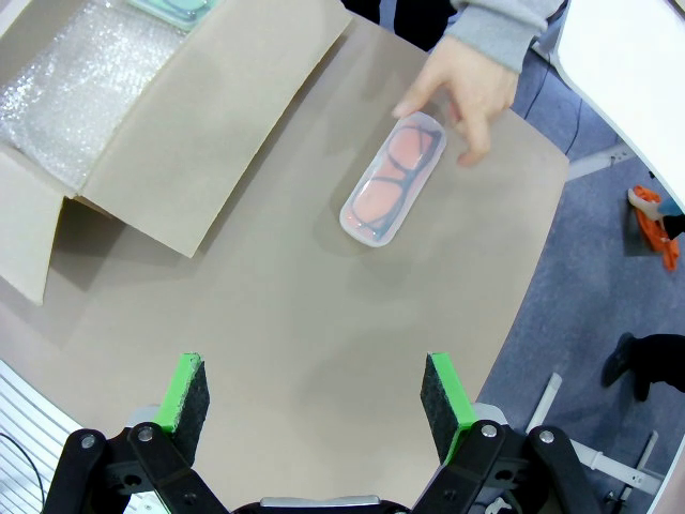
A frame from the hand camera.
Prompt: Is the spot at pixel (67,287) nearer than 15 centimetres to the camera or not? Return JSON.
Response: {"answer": false}

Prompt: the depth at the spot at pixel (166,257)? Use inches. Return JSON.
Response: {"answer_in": 14.7}

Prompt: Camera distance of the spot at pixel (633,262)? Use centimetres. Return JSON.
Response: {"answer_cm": 154.6}

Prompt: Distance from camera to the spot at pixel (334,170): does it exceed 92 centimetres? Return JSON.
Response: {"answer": false}

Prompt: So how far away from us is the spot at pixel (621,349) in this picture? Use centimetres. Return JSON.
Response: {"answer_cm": 148.4}

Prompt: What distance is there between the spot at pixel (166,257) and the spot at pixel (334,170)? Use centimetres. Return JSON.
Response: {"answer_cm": 20.1}

